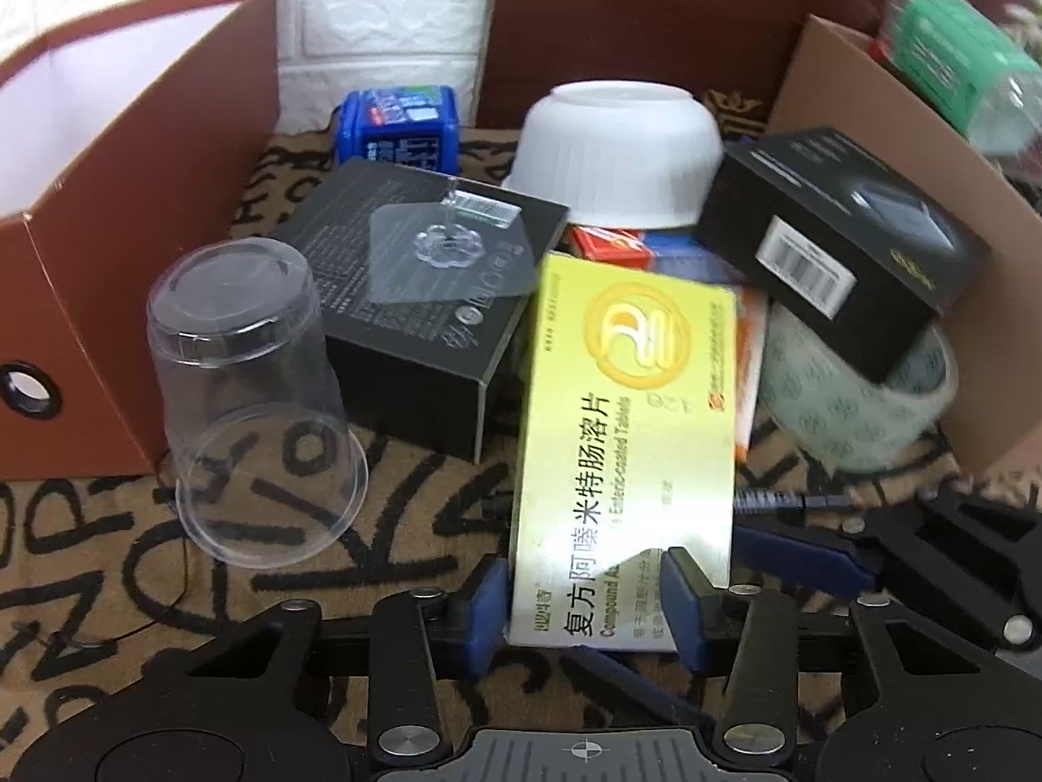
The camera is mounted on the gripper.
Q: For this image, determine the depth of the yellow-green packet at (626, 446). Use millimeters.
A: roughly 171 millimeters
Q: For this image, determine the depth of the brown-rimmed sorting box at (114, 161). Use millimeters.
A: roughly 116 millimeters
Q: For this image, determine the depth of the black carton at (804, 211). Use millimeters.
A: roughly 189 millimeters
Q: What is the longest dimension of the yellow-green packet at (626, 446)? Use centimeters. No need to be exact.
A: roughly 11 centimeters
